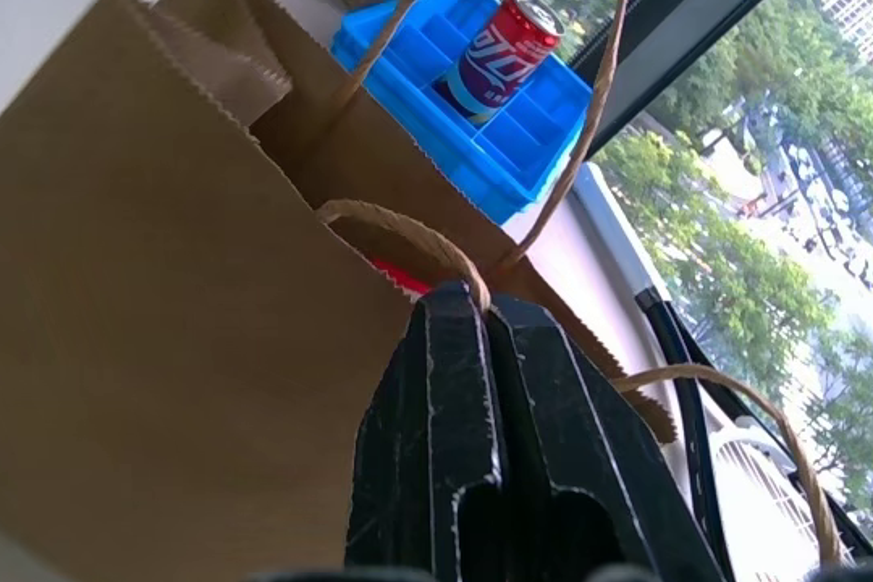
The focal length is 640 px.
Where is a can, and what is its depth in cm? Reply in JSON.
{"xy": [495, 49], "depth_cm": 47.9}
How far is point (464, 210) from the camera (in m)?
0.198
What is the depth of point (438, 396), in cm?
6.5
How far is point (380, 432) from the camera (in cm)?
6.6
